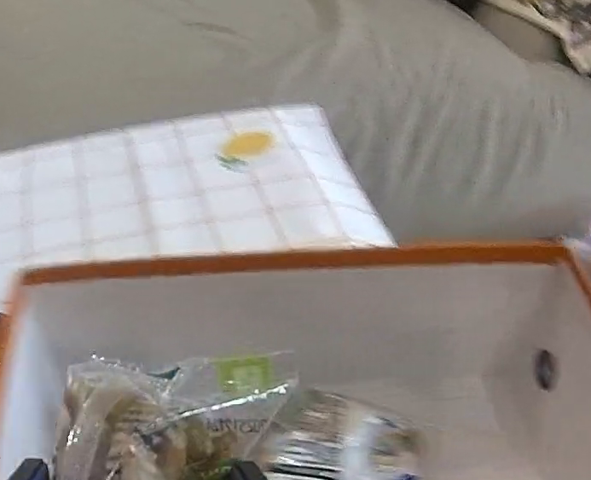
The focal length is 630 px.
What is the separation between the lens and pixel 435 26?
2.740 ft

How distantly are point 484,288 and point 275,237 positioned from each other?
198mm

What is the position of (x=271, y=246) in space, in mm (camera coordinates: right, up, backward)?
(-18, -5, -491)

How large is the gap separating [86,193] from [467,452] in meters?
0.375

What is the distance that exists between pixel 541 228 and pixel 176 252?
0.578 metres

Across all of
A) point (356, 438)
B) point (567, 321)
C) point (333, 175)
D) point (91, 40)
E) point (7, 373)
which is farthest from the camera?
point (91, 40)

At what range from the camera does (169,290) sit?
0.315 metres

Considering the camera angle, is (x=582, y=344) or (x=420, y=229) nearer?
(x=582, y=344)

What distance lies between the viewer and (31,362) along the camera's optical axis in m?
0.302

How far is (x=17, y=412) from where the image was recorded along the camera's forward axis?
0.269 m

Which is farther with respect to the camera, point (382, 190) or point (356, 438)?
point (382, 190)

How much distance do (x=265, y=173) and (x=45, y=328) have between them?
28.9cm

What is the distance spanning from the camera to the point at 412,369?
1.259 feet

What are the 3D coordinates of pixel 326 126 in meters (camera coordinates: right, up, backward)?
(0.034, 0.116, -0.653)

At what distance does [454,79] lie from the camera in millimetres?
766

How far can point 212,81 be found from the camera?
68.8 centimetres

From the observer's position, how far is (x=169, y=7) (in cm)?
82.1

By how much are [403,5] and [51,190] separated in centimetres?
57.7

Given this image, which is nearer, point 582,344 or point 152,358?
point 582,344

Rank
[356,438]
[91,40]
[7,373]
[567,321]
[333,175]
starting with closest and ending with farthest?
1. [7,373]
2. [356,438]
3. [567,321]
4. [333,175]
5. [91,40]

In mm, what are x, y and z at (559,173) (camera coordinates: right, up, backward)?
(368, 98, -827)

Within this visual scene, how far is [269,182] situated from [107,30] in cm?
37.9

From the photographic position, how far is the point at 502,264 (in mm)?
335
